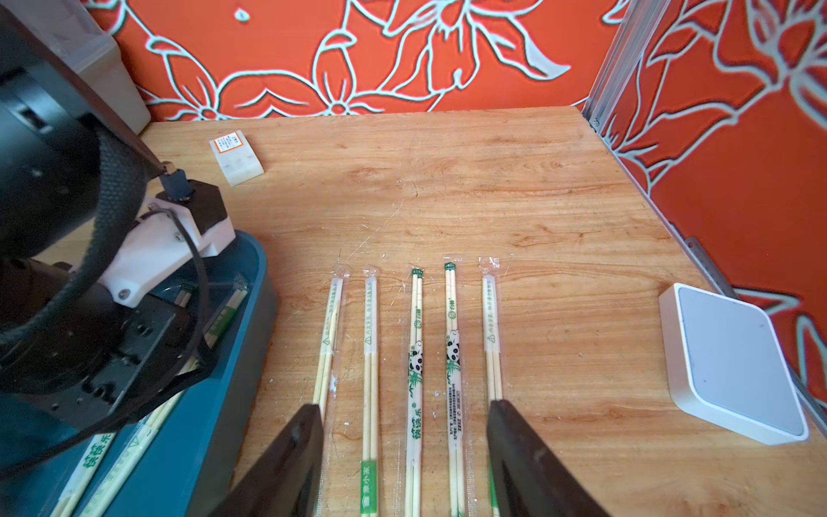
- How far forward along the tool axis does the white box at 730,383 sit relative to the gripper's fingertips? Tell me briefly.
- 0.093 meters ahead.
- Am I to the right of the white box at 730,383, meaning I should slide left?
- No.
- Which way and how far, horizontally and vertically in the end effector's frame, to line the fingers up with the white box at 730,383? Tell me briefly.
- Move the gripper 0.243 meters right and 0.091 meters down.
